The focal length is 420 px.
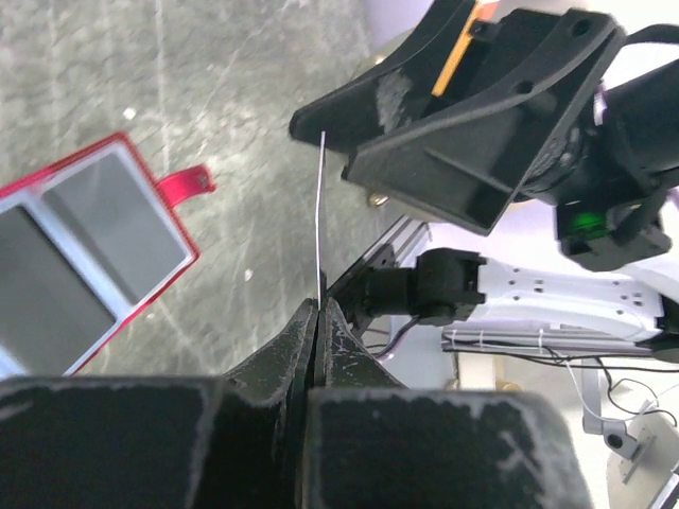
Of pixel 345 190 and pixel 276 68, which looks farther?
pixel 345 190

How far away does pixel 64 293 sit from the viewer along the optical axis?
0.23 m

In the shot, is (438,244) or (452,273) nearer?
(452,273)

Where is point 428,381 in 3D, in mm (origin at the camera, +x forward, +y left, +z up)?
(770, -166, -230)

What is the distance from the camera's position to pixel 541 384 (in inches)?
39.70

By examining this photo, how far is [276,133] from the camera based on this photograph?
1.400 feet

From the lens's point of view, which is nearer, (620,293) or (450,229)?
(620,293)

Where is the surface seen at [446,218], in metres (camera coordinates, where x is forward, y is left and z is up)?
(0.190, -0.049, 0.018)

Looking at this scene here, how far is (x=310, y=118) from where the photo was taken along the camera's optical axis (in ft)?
0.66

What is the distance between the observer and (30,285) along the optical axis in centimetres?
21.7

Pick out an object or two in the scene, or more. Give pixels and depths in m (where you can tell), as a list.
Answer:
- card (317, 215)
- holder (96, 250): 0.249 m

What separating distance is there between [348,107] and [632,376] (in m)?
0.83

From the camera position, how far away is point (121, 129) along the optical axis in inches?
11.02

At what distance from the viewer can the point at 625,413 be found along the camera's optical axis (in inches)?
29.53

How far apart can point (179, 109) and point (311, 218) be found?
0.619 feet

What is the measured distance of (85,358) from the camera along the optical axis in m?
0.24

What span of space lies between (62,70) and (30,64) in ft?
0.06

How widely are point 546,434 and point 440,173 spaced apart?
160 mm
